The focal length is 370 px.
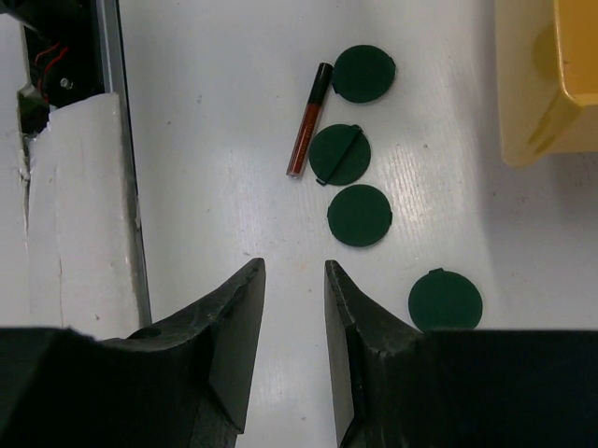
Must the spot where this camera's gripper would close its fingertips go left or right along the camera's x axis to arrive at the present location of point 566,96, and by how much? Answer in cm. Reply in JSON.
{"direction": "right", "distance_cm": 9.2}

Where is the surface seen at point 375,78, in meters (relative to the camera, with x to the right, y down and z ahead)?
(0.058, -0.121, 0.310)

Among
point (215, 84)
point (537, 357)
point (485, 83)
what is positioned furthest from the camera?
point (215, 84)

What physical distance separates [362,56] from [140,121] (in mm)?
235

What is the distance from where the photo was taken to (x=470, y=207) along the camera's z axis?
0.28 m

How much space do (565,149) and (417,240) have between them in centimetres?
14.6

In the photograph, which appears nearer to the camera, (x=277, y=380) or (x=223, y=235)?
(x=277, y=380)

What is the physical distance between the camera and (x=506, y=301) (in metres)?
0.27

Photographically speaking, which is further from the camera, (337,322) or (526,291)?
(526,291)

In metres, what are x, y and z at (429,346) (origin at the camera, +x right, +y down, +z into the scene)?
(0.011, 0.011, 0.033)

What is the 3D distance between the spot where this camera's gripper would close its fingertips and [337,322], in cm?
6.6

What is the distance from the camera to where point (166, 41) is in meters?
0.39

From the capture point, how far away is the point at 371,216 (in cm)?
30.0

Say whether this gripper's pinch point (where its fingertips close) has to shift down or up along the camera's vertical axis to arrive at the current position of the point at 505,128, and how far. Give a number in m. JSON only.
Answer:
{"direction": "up", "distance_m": 0.066}

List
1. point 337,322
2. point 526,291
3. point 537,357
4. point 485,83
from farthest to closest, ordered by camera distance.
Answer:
point 485,83
point 526,291
point 337,322
point 537,357

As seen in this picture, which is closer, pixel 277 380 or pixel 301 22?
pixel 277 380

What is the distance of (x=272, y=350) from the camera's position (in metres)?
0.31

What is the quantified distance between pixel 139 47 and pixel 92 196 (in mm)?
170

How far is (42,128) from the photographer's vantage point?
0.43 meters

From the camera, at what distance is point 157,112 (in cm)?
37.7

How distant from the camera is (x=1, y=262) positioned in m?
0.41

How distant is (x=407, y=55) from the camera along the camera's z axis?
311 millimetres

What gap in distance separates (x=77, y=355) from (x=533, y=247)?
301mm

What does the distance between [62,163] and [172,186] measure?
14.3 centimetres

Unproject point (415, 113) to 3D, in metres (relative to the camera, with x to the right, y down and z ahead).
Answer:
(0.090, -0.090, 0.304)

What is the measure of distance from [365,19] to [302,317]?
0.27m

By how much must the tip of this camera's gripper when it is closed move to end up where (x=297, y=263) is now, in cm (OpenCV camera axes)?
(-0.2, 1.7, 16.8)
